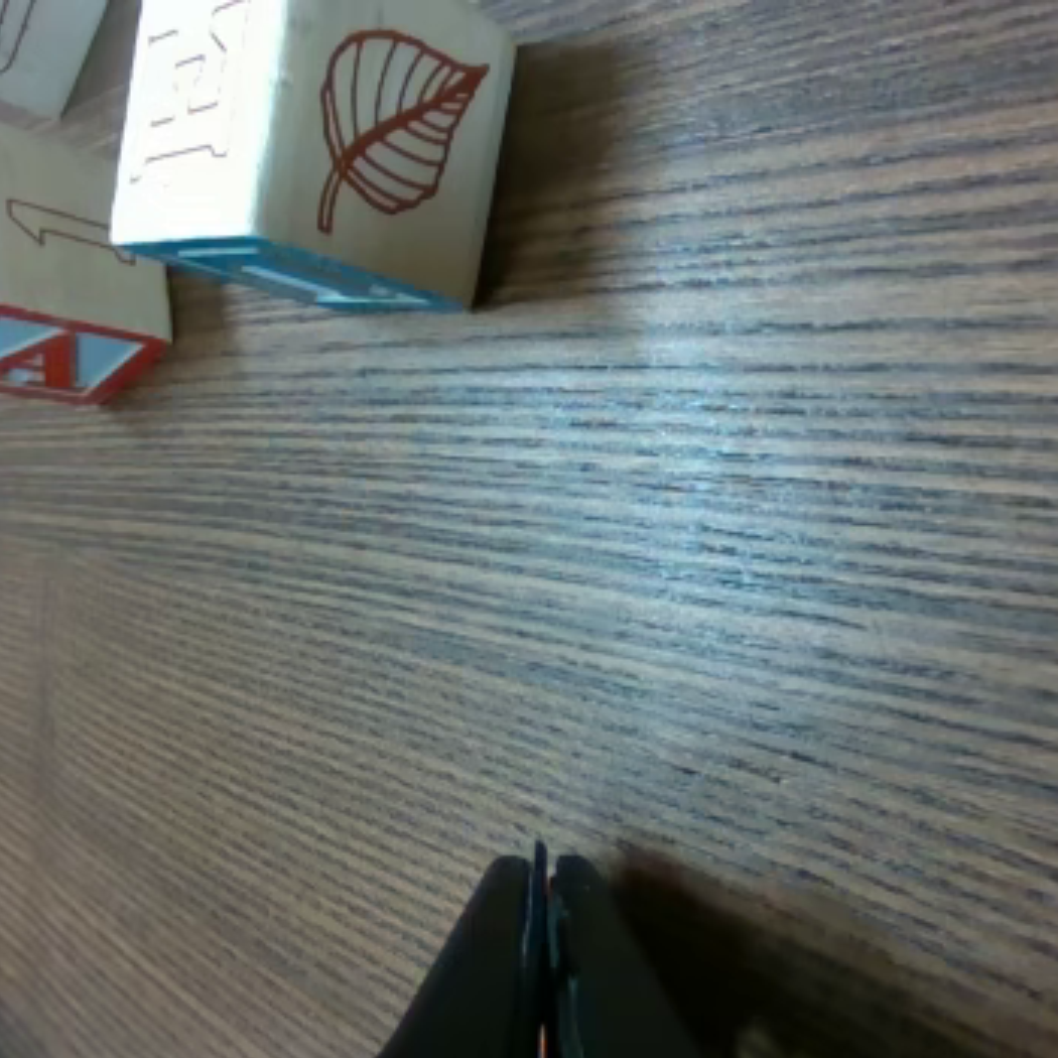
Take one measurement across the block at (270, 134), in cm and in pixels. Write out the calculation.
True span ≈ 3.9 cm
Edges: (129, 114), (494, 168)
Apparent span = √((494 - 129)² + (168 - 114)²) = 369 px
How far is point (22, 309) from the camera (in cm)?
13.9
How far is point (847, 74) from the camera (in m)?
0.083
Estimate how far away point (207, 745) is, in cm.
14.3
